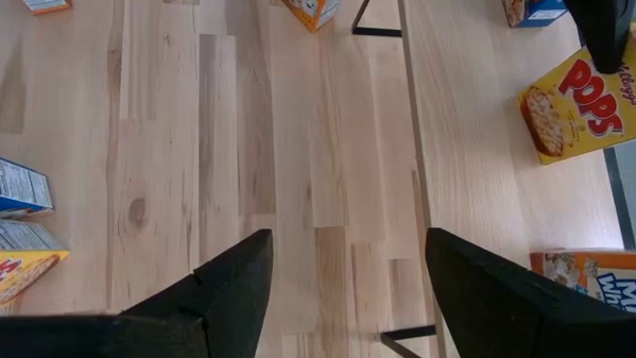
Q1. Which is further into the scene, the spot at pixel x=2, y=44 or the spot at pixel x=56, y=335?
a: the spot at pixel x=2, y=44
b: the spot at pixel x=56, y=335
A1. a

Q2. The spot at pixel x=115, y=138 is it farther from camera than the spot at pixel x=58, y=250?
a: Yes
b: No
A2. a

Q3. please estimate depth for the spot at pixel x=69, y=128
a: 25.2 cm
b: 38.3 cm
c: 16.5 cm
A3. b

